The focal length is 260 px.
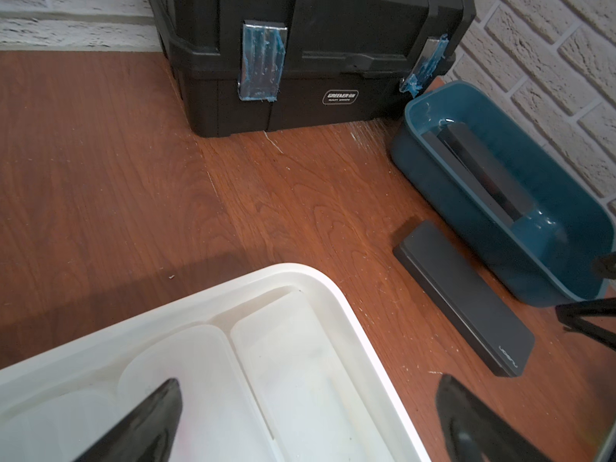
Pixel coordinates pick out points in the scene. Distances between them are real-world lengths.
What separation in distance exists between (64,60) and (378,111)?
0.440 metres

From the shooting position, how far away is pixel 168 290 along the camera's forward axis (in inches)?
9.88

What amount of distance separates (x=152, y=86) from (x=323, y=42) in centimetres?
23.9

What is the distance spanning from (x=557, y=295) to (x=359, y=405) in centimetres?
31.0

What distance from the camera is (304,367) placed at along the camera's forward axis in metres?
0.207

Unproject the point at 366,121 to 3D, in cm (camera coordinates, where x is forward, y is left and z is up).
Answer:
(45.8, -10.3, 17.7)

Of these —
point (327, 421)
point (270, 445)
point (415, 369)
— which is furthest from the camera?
point (415, 369)

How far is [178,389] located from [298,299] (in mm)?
139

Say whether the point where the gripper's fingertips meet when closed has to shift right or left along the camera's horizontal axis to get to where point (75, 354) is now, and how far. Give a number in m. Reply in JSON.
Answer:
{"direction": "left", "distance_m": 0.140}

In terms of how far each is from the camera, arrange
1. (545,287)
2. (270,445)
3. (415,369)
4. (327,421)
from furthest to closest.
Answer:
(545,287) > (415,369) > (327,421) > (270,445)

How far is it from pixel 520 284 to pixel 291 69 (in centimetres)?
39.8

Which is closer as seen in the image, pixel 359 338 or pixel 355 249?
pixel 359 338

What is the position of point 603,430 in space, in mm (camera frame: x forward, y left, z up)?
(319, -380, -239)

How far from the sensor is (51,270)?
0.764 feet

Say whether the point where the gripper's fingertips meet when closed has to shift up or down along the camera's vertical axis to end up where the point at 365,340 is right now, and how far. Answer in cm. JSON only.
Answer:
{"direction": "down", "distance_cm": 3.2}

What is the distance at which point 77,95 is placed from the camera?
32.3 centimetres

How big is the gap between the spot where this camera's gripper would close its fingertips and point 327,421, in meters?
0.140

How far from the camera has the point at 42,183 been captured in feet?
0.872

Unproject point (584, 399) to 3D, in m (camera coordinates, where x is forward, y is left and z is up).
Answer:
(0.331, -0.367, -0.209)

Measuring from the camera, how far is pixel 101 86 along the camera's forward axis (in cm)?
33.9

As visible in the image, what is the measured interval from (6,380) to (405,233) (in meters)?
0.390

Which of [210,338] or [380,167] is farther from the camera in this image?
[380,167]

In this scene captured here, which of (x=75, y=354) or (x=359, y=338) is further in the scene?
(x=359, y=338)

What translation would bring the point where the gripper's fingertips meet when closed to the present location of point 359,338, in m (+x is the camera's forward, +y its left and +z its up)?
(0.117, -0.041, -0.030)

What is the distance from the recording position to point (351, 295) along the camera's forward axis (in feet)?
0.992

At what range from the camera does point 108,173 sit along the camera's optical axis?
11.37 inches

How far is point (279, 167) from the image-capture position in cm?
35.7
